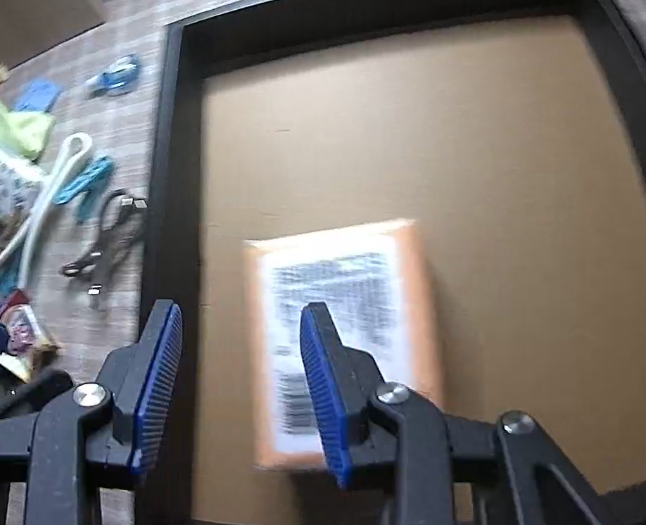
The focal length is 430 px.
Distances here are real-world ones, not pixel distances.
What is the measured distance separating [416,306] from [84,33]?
1.399 ft

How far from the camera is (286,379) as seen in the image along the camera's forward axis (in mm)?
190

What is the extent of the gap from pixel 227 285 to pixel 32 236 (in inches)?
7.08

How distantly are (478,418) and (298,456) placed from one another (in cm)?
9.9

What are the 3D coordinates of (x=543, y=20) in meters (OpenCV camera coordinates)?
(0.171, -0.164, 0.253)

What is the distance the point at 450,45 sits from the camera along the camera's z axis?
264 mm

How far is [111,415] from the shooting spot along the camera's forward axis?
7.5 cm

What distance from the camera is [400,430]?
0.255 ft

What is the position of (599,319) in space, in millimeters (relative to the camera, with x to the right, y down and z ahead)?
(159, 37, 209)

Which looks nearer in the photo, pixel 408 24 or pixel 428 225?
pixel 428 225

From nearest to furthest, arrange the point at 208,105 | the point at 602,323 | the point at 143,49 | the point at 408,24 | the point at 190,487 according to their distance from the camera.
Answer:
1. the point at 602,323
2. the point at 190,487
3. the point at 408,24
4. the point at 208,105
5. the point at 143,49

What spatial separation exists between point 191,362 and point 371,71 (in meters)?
0.22

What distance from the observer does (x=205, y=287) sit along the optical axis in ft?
0.86

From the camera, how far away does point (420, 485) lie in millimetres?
64

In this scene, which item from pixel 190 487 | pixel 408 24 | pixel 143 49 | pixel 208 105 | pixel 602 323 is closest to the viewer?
pixel 602 323

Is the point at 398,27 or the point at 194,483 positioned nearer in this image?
the point at 194,483

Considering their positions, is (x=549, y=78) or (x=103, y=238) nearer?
(x=549, y=78)

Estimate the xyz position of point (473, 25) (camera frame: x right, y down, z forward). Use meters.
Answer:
(0.115, -0.160, 0.264)

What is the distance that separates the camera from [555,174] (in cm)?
23.2

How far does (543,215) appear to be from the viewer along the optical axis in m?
0.23

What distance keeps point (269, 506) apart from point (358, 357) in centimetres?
17.1

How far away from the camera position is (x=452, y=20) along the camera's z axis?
26.3cm

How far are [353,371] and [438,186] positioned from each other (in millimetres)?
175
